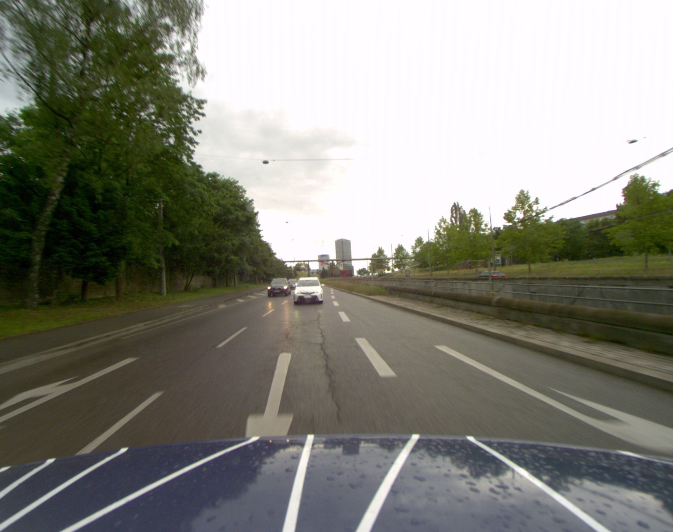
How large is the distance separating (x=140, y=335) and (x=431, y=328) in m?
9.00

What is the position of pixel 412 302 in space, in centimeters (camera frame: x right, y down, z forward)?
(370, 181, 1573)

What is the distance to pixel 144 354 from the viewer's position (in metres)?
6.92

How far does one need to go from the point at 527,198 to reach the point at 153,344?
52.5m

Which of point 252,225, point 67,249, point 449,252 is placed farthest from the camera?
point 449,252

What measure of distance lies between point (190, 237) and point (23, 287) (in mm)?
12254

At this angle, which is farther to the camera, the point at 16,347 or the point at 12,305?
the point at 12,305

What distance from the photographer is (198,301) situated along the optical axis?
20.8 meters

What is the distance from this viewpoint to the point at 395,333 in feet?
28.1

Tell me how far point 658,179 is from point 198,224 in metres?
43.0

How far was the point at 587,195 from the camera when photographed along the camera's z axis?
12.9 m

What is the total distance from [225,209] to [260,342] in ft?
111

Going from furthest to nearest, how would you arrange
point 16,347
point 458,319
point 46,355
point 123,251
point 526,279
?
point 526,279, point 123,251, point 458,319, point 16,347, point 46,355

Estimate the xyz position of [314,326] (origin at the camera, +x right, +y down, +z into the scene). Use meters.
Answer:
(-0.75, 2.00, 10.03)

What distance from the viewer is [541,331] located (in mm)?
7702

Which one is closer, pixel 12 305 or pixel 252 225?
pixel 12 305

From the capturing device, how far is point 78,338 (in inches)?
325

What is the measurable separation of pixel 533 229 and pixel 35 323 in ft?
174

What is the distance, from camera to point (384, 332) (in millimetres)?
8734

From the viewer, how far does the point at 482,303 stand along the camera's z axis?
33.7 ft

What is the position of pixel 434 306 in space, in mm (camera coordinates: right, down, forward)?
(4002, 1727, 13251)

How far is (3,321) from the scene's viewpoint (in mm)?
9957

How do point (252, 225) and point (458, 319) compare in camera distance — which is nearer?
point (458, 319)
